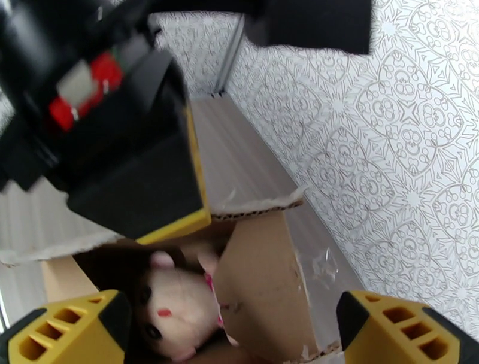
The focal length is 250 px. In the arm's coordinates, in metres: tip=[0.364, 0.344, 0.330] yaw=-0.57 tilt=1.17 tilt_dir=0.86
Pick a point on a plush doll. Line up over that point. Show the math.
Plush doll: at (176, 308)
Going straight down, the gripper lands at: (187, 332)
Error right in the image: about -0.013 m
Error up in the image: about 0.025 m
Image right, in the arm's axes = (cos(yaw), sin(yaw)) = (cos(-0.57), sin(-0.57)) = (0.842, -0.540)
Image up, in the arm's axes = (-sin(yaw), cos(yaw)) = (0.540, 0.842)
Move = error right * image right + error up * image up = -0.013 * (0.842, -0.540) + 0.025 * (0.540, 0.842) = (0.003, 0.028) m
New position = tip + move = (0.364, 0.344) + (0.003, 0.028) = (0.367, 0.372) m
Length of the move = sqrt(0.003^2 + 0.028^2) = 0.028 m
Lined up to begin with (within 0.02 m)? 0.028 >= 0.02, so no
